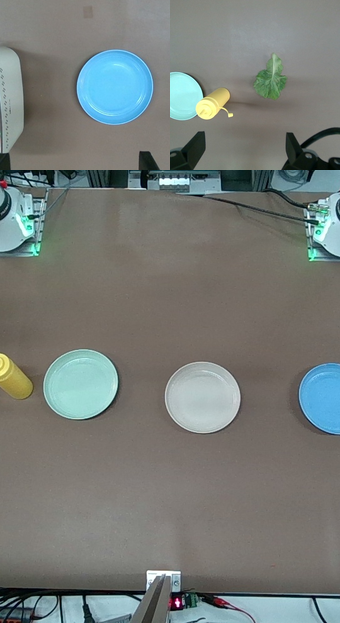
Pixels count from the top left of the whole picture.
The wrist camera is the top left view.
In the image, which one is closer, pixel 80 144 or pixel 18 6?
pixel 18 6

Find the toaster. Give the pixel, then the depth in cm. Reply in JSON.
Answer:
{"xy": [7, 100], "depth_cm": 45.0}

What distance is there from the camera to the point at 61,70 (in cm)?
57.3

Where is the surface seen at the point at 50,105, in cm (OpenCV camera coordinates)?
(-9.3, 5.5, 59.2)

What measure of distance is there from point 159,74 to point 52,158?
0.38m

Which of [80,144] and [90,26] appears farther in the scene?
[80,144]

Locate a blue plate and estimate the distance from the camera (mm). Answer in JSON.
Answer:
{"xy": [114, 87], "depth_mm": 575}

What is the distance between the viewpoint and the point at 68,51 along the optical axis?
0.56m

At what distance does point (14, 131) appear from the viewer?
501mm

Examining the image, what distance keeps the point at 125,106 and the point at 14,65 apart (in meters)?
0.30

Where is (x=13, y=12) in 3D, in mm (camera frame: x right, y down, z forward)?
(-181, -183, 543)

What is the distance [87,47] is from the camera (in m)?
0.56

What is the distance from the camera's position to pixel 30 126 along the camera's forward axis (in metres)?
0.60

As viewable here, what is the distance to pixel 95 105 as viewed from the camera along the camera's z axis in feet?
1.91

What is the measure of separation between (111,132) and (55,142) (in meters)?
0.16

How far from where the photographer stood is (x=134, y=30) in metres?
0.56

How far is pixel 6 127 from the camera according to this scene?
1.457 feet

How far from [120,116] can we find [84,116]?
0.10 m

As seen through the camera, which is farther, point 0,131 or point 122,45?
point 122,45
